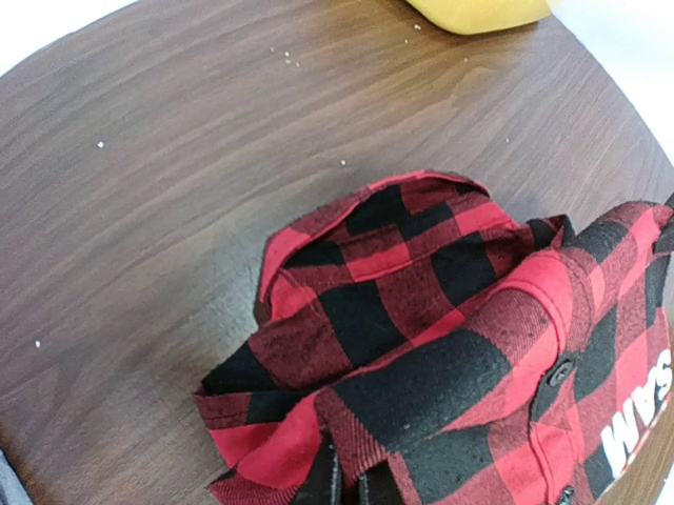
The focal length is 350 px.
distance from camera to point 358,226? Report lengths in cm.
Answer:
19.0
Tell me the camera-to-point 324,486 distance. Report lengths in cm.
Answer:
6.4
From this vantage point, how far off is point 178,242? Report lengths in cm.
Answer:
17.4
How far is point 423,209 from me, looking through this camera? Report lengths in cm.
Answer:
20.6
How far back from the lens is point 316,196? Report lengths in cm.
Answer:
20.2
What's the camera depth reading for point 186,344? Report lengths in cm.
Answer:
16.3
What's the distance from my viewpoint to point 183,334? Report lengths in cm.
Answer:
16.4
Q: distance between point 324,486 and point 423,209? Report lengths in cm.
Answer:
17.0
